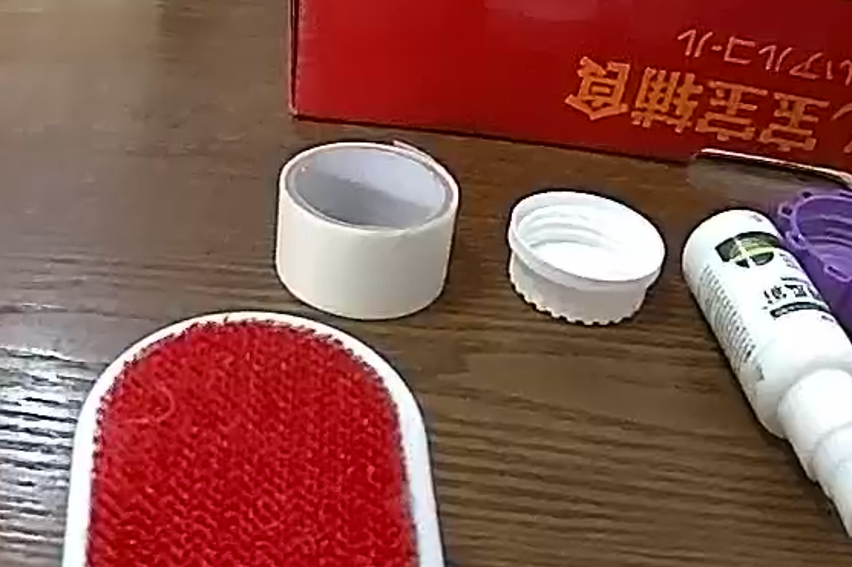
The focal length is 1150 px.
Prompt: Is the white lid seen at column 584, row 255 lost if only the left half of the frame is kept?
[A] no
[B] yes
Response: [B]

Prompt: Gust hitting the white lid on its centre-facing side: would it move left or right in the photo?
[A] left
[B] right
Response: [B]

